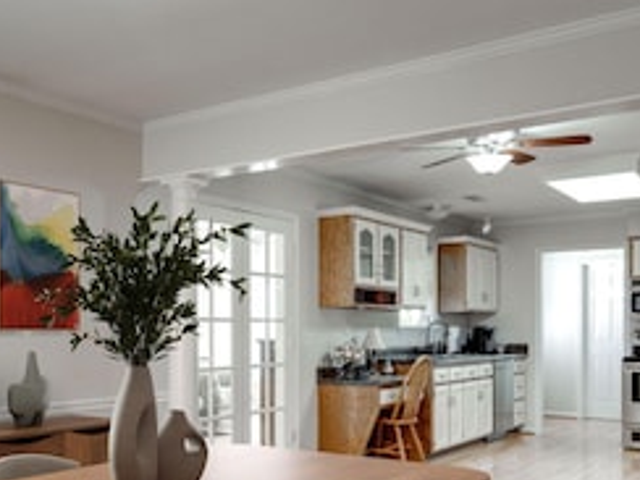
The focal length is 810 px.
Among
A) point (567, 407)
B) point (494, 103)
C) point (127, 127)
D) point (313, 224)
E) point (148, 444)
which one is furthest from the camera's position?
point (567, 407)

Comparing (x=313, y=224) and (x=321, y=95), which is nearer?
(x=321, y=95)

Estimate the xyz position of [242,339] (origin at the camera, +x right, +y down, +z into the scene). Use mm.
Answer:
(-574, 728, 5815)

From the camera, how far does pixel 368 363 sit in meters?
7.41

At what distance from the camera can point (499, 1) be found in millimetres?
3396

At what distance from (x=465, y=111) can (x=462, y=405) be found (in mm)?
4533

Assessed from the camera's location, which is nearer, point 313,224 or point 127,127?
point 127,127

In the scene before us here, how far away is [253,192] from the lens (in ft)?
19.4

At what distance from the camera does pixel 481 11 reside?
349cm

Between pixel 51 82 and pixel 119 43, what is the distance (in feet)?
2.25

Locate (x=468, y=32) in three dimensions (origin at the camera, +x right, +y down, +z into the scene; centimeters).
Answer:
(58, -85, 371)

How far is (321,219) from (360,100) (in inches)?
103

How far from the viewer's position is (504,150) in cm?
527

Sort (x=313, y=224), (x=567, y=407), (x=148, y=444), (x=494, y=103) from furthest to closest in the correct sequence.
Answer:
(x=567, y=407) > (x=313, y=224) > (x=494, y=103) > (x=148, y=444)

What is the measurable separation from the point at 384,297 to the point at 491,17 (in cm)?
412

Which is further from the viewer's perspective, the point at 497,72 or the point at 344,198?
the point at 344,198

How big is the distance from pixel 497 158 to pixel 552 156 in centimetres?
129

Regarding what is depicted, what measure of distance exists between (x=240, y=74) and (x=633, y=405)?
5855 millimetres

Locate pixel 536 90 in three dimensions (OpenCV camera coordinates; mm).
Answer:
(874, -612, 3777)

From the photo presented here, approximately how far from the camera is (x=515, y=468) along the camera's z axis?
707 cm

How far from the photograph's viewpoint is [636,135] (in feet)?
19.2

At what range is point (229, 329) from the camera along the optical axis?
5.72 meters

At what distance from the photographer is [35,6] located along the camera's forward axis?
312 centimetres
